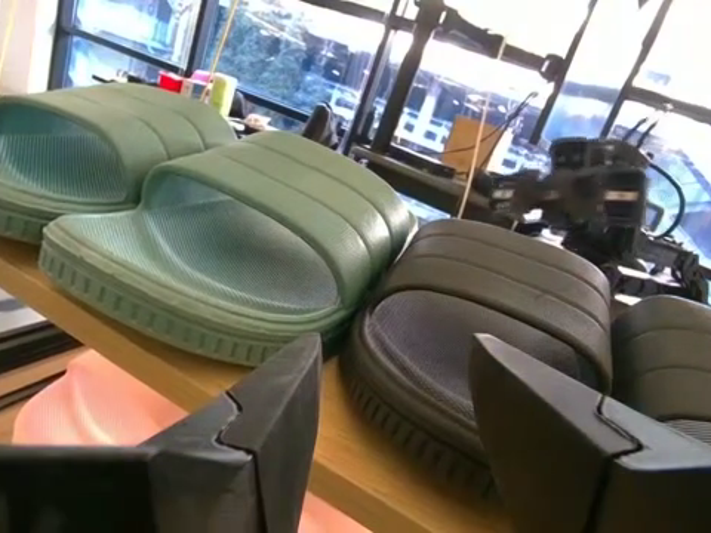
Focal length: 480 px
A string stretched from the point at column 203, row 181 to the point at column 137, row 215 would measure 3.4 centimeters.
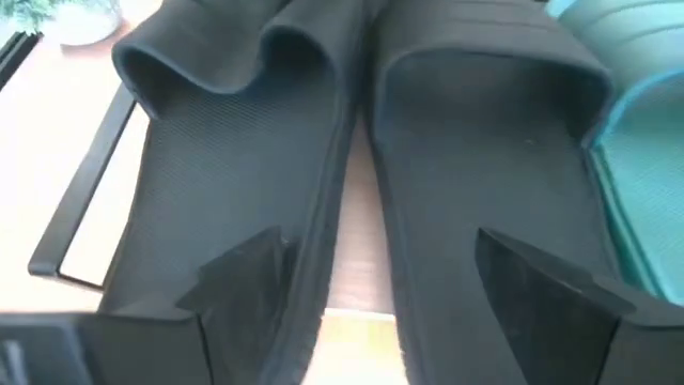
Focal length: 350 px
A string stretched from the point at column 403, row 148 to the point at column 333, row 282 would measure 6.5 centimeters.
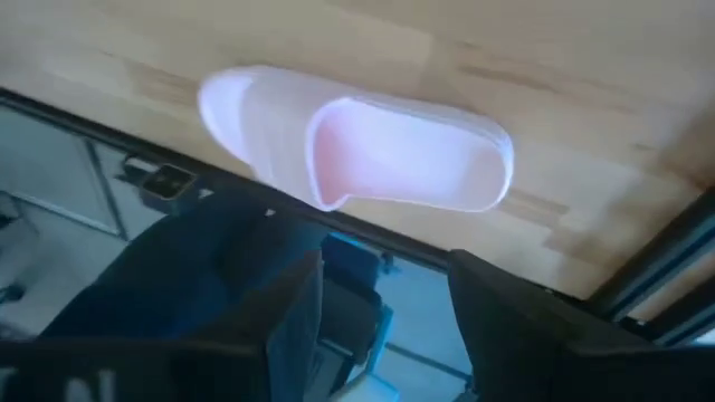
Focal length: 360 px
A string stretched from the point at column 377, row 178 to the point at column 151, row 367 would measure 24.7 centimeters.
